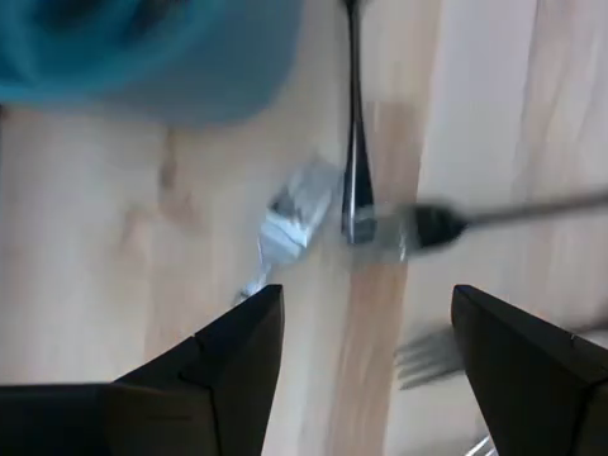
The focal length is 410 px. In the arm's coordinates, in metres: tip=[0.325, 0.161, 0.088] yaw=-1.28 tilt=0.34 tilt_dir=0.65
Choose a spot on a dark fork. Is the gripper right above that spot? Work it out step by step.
Dark fork: at (430, 362)
Spot straight below the gripper: (375, 267)
Gap right in the picture ≈ 0.026 m
Gap up in the picture ≈ -0.046 m
Picture right, in the arm's axes = (cos(yaw), sin(yaw)) = (cos(-1.28), sin(-1.28)) = (0.287, -0.958)
Picture up, in the arm's axes = (-sin(yaw), cos(yaw)) = (0.958, 0.287)
Move = gap right × picture right + gap up × picture up = 0.026 × (0.287, -0.958) + (-0.046) × (0.958, 0.287) = (-0.037, -0.038) m
Goal = tip + move = (0.325, 0.161) + (-0.037, -0.038) = (0.288, 0.123) m
Length of the move = √((-0.037)² + (-0.038)²) = 0.053 m
Lined up (within 0.02 m)? 0.053 ≥ 0.02, so no
